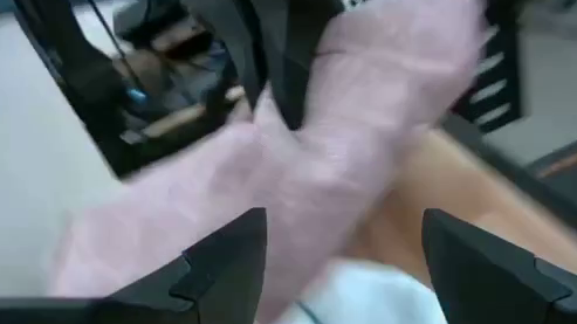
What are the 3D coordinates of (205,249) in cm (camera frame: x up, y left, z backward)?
(-1.8, 1.7, -7.9)

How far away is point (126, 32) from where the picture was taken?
0.235 m

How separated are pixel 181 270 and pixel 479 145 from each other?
293mm

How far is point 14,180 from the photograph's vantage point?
0.304 meters

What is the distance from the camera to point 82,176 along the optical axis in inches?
15.10

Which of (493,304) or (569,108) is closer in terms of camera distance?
(493,304)

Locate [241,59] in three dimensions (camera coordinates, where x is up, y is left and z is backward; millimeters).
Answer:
(52, 23, -192)

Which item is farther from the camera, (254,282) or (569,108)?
(569,108)

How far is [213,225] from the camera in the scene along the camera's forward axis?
0.158m

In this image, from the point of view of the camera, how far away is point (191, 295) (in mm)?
61

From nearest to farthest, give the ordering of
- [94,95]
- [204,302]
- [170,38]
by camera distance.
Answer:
1. [204,302]
2. [170,38]
3. [94,95]

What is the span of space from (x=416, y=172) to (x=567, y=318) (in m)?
0.266

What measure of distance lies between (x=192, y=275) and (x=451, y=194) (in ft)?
0.798

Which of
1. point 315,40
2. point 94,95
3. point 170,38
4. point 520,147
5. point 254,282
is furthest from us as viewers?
point 520,147

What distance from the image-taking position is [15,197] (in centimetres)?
29.7

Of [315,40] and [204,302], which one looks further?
[315,40]

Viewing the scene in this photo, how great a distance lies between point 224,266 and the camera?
0.071 metres

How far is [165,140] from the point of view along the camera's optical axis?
1.794ft

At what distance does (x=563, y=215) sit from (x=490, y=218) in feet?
0.132

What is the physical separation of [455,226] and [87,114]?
502mm

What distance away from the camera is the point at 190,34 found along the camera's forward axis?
0.800ft

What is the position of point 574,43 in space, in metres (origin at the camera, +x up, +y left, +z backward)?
(0.619, -1.494, -1.872)

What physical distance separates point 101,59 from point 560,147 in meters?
1.495
